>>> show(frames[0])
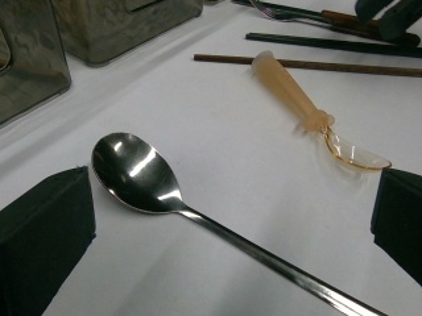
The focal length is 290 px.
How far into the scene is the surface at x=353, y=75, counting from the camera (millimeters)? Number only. 265
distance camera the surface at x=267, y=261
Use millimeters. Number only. 137
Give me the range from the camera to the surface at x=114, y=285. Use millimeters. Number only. 121
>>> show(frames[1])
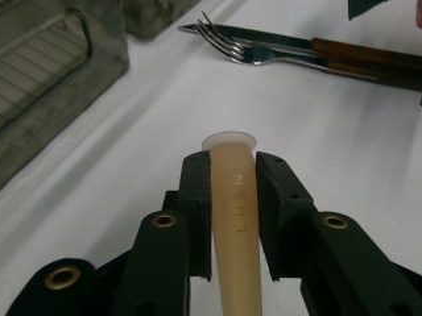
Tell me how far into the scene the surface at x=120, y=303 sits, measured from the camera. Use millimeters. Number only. 48
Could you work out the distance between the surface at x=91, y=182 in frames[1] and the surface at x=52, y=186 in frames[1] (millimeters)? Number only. 20
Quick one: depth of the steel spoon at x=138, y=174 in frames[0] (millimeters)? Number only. 144
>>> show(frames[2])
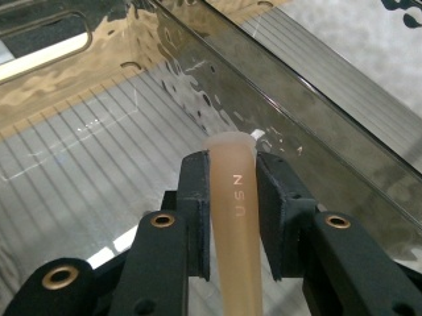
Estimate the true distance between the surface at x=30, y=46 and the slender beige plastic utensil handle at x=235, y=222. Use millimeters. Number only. 182
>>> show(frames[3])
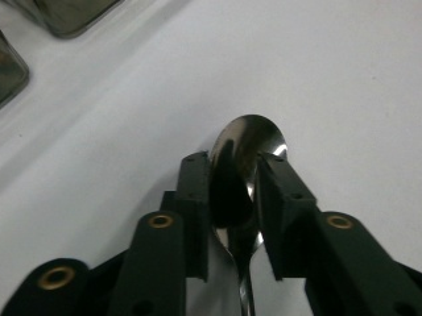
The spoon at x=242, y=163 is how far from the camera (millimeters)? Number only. 96
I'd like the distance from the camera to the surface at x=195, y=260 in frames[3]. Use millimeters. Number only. 72
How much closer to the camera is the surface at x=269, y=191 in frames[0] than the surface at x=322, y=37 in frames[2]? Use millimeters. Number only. 133
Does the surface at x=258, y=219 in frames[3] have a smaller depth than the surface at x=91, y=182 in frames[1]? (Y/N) Y.
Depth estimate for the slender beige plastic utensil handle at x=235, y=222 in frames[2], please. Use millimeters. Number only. 93
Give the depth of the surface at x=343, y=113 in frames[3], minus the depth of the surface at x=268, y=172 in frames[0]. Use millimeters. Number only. -41
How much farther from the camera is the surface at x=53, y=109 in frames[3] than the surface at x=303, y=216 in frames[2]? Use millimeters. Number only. 53
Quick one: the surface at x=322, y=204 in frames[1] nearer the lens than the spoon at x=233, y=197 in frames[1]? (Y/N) N.
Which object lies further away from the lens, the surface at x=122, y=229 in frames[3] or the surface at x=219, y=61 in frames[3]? surface at x=219, y=61 in frames[3]
